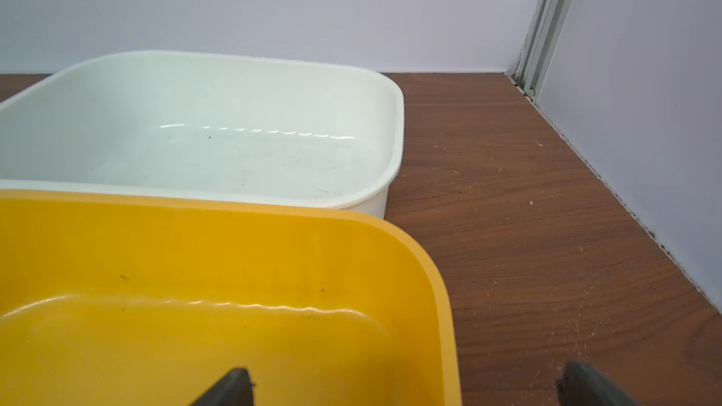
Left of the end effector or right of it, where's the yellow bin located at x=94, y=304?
Left.
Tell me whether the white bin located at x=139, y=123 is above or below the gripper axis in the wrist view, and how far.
Up by 17 mm.
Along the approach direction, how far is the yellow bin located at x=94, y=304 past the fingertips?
About 77 mm.
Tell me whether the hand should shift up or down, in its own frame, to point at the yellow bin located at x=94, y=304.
Down.
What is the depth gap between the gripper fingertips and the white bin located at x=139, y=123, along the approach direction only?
About 216 mm.
